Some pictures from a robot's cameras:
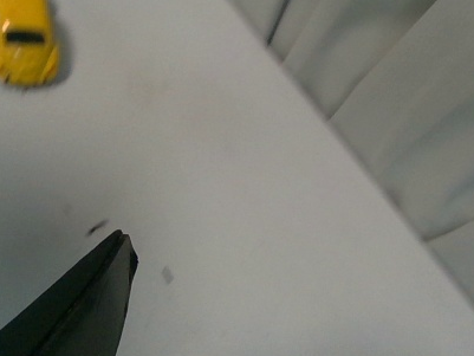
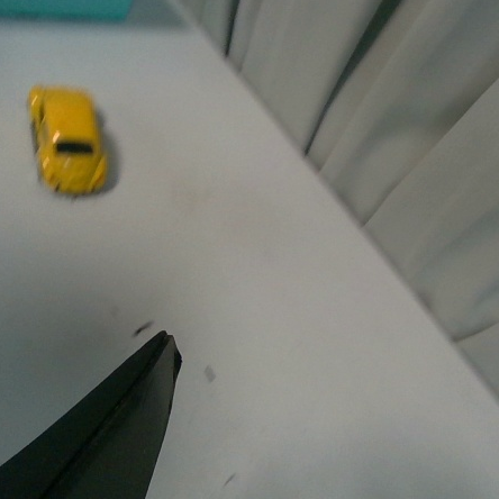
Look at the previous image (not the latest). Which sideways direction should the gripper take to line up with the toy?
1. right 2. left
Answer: 2.
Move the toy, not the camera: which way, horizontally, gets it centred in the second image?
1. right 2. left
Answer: 1.
